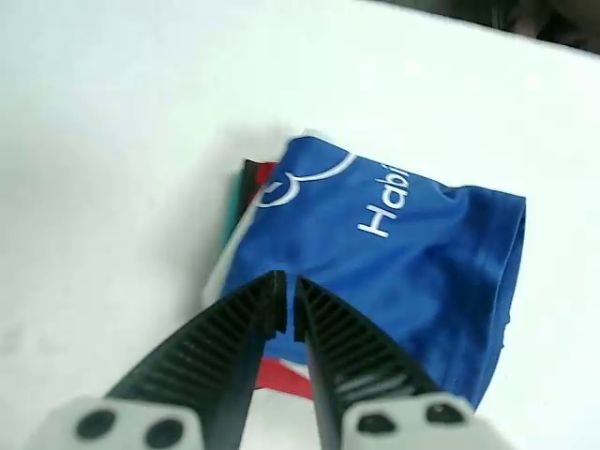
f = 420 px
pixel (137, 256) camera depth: 298 mm
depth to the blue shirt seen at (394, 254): 258 mm
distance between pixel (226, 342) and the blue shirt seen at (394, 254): 174 mm
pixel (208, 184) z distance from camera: 315 mm
